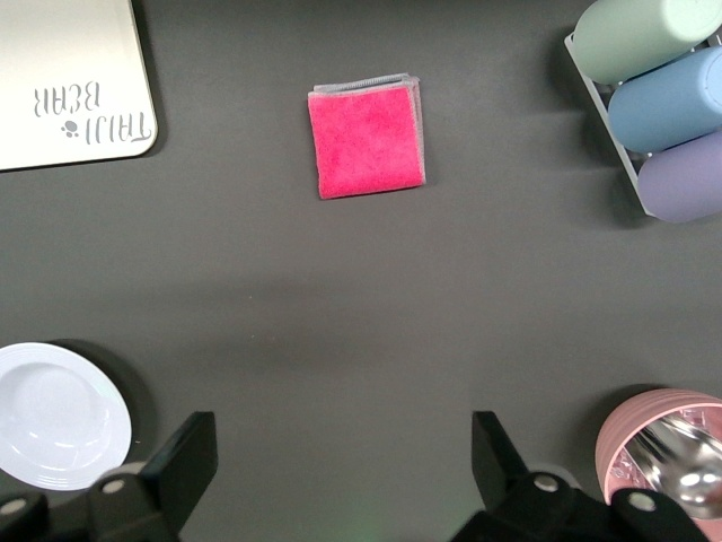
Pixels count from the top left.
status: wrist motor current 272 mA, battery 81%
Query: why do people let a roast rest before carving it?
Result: resting lets the juices settle so less of them run out when you cut it.
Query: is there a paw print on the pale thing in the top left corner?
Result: yes, there is
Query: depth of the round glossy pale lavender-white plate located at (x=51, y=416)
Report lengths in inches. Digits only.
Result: 23.6
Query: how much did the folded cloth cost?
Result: i can't tell its price from a photo.
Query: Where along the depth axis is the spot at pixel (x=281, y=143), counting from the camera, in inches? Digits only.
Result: 19.9
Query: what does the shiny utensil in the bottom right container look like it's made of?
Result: it looks like it's made of metal, maybe stainless steel.
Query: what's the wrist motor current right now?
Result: 272 mA
